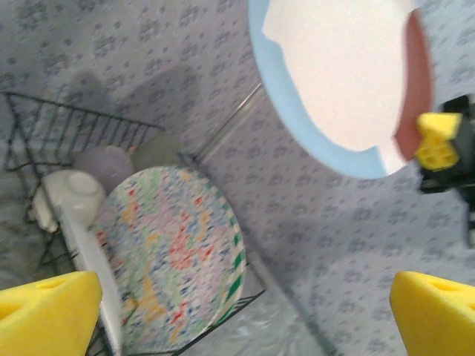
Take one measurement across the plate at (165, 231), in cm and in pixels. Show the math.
True size ≈ 24.4 cm
Opposite edges: (148, 169), (196, 337)
Size in pixels = √((196 − 148)² + (337 − 169)²) = 175 px
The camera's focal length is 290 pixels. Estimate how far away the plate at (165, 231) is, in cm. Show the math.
Depth = focal length × true size ÷ size in pixels = 290 × 24.4 ÷ 175 = 40.4 cm
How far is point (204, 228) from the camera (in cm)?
39.7
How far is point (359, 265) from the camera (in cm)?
78.6
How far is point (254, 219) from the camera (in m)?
0.944
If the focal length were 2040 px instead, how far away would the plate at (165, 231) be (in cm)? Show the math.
Depth = focal length × true size ÷ size in pixels = 2040 × 24.4 ÷ 175 = 284.4 cm
